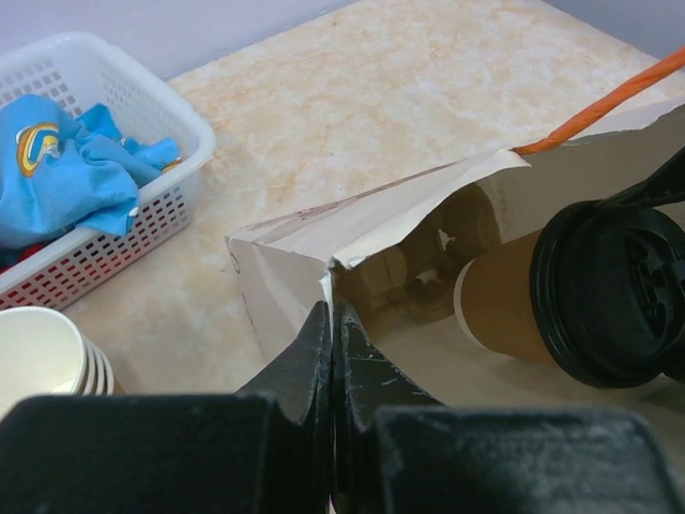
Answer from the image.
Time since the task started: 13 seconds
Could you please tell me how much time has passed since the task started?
13 seconds have passed since the task started.
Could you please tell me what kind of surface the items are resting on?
They are resting on a light beige surface with a mottled, marble-like pattern.
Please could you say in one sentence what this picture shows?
The picture shows a dark gripper at an open white bag or box containing a lidded brown cup, with a white basket of blue fabric and some stacked white cups nearby.
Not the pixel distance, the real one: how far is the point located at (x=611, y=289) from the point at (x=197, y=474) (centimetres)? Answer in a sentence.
The point located at (x=611, y=289) and the point at (x=197, y=474) are 21.8 cm apart.
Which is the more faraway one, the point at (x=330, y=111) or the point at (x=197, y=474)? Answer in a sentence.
Looking at the point at (x=330, y=111) and the point at (x=197, y=474), the one further back is the point at (x=330, y=111).
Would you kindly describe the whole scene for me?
A dark gripper reaches in from the bottom of the view, at the edge of an open white paper bag or box with an orange twisted cord. Inside it are a brown cup with a black lid and a see-through brownish item. To the left are a white basket holding bright blue fabric and a stack of white cups.
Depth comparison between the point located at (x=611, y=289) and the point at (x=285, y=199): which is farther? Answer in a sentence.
Of the point located at (x=611, y=289) and the point at (x=285, y=199), the camera is farther from the point at (x=285, y=199).
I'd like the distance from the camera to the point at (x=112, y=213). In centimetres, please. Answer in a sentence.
The distance between the lens and the point at (x=112, y=213) is 32.8 cm.
